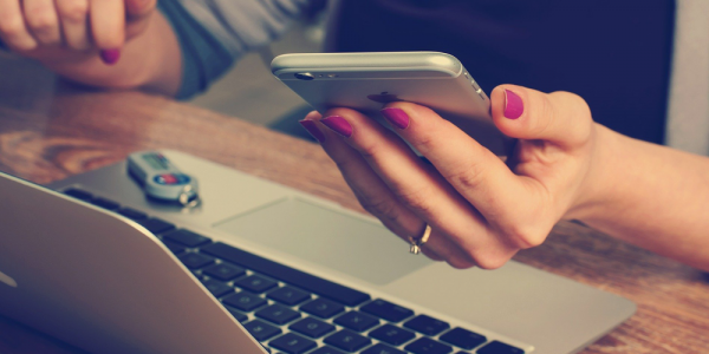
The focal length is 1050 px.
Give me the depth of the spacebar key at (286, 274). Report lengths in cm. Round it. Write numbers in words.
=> forty-six centimetres
